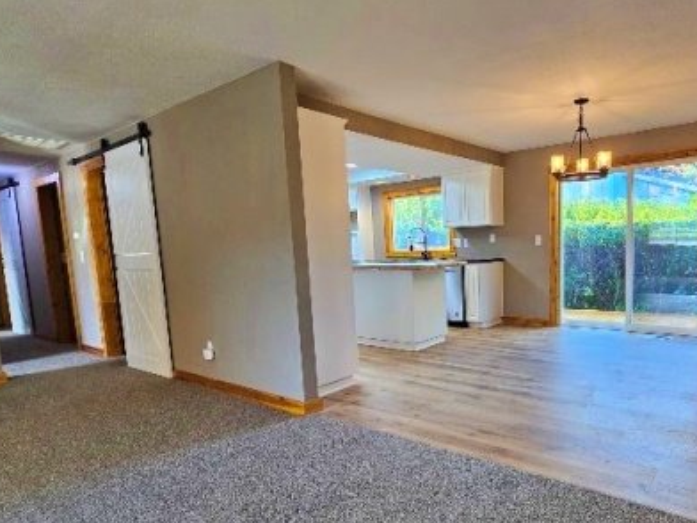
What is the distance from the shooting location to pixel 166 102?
14.3 ft

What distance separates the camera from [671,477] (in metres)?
1.97

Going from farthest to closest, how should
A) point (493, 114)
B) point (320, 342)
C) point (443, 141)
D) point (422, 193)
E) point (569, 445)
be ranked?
point (422, 193) → point (443, 141) → point (493, 114) → point (320, 342) → point (569, 445)

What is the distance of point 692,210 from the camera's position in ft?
16.1

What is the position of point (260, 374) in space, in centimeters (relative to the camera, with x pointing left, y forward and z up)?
(65, 380, -90)

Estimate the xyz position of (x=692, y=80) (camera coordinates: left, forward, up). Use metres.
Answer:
(-2.75, 3.52, 1.44)

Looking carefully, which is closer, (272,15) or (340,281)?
(272,15)

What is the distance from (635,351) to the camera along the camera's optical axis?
14.3ft

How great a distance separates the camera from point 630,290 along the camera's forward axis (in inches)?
211

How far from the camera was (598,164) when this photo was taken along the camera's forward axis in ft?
13.9

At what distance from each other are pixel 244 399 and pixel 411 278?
2.11 metres

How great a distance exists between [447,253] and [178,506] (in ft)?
19.5

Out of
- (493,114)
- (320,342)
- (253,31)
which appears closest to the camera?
(253,31)

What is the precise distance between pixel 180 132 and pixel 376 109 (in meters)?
1.68

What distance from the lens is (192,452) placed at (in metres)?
2.89

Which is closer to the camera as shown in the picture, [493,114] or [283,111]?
[283,111]

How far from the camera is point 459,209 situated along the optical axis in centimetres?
672

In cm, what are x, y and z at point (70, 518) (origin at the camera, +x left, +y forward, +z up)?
(121, 226, -116)

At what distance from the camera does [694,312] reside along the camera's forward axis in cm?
497

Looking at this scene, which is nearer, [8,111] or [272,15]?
[272,15]

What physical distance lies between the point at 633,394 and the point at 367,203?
599 cm

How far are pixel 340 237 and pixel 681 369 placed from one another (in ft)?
10.4

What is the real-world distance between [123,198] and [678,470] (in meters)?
5.14
